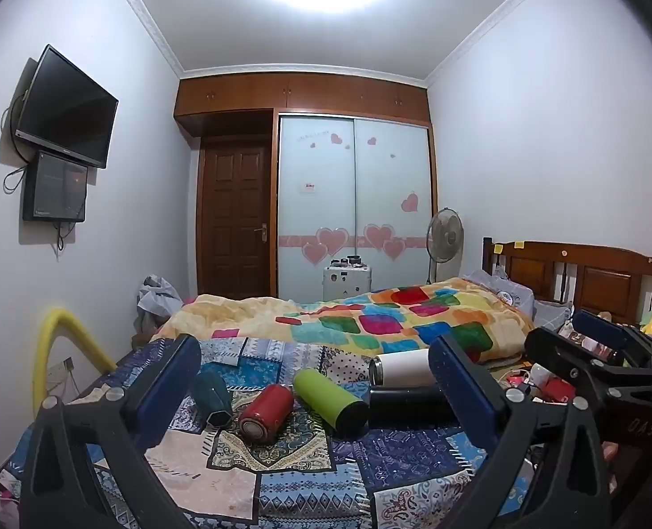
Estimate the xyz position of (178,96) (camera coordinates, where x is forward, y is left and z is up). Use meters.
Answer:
(2.058, 1.458, 1.675)

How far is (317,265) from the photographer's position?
2.433 metres

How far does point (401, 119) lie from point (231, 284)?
252.8cm

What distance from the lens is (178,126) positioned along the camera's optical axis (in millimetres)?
2233

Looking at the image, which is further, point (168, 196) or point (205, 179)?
point (205, 179)

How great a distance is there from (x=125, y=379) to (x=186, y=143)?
108.77 inches

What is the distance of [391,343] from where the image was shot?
89.8 centimetres

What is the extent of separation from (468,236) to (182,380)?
90.03 inches

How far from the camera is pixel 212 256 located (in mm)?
2896

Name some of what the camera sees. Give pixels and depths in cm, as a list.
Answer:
- patchwork cloth (296, 482): 26.5 cm

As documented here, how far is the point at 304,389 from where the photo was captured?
466 mm

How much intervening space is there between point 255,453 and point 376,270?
2.244 metres

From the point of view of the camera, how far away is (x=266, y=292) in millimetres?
2970

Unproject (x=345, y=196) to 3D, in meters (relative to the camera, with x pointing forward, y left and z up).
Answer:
(2.407, -0.174, 0.613)

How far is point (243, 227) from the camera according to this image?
2.902 metres

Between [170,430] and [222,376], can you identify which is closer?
[170,430]

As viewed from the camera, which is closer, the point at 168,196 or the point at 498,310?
the point at 498,310

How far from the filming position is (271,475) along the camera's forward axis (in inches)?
10.97
